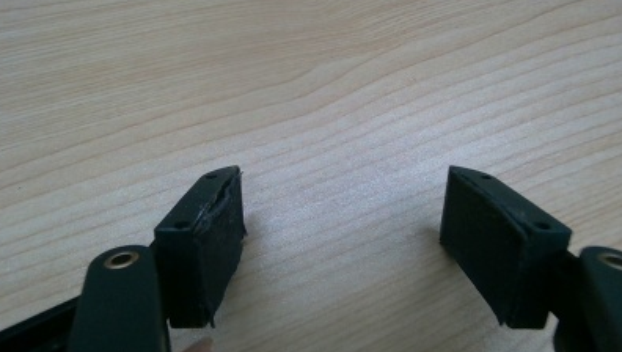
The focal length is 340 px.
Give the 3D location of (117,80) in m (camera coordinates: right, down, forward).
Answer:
(-0.081, -0.040, 0.140)

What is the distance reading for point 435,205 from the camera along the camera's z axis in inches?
4.43

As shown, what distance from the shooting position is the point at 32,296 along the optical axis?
0.099 metres

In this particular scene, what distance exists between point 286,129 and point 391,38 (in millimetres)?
68

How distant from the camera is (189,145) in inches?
4.90

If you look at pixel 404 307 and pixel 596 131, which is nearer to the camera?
pixel 404 307

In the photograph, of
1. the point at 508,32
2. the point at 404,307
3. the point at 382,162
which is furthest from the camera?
the point at 508,32

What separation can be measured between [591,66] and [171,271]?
17.7 centimetres

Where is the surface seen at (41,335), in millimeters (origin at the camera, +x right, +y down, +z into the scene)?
(-49, 29, 62)

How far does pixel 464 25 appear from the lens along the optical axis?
15.6cm

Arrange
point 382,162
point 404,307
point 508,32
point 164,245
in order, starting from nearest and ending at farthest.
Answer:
1. point 164,245
2. point 404,307
3. point 382,162
4. point 508,32

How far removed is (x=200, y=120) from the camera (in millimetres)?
130

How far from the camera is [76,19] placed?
160mm

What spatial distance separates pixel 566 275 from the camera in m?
0.062

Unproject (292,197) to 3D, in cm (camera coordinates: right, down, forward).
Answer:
(-0.6, 0.7, 11.4)

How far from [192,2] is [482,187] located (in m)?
0.158

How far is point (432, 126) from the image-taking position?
0.128 metres

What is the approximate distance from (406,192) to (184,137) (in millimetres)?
82

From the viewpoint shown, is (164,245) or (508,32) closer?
(164,245)

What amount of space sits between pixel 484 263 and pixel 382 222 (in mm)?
38

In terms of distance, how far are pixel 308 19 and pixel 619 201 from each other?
14.0 cm

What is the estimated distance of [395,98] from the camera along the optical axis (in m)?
0.135

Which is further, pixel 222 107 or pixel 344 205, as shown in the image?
pixel 222 107
